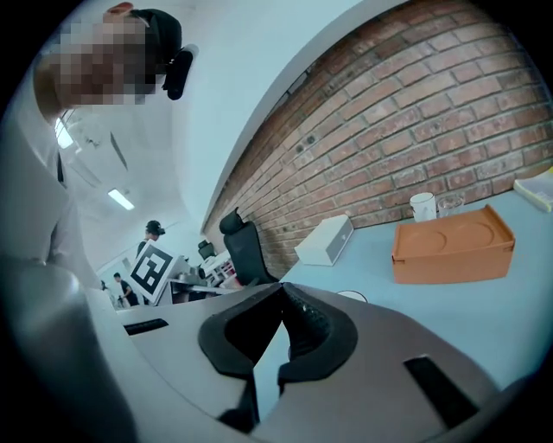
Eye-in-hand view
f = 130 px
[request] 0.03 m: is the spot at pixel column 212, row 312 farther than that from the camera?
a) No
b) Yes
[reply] b
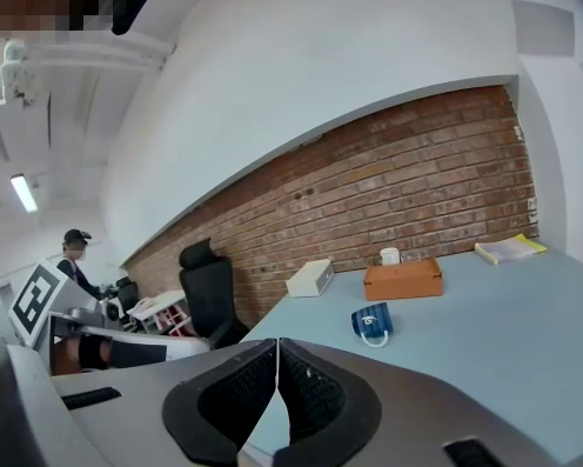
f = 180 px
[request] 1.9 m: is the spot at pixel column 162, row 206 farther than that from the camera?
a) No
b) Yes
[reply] a
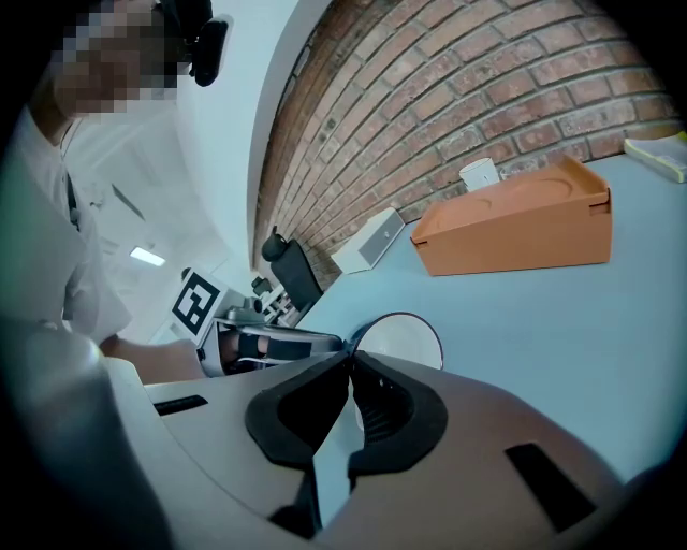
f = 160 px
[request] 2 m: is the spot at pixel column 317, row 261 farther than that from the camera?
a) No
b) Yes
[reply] a
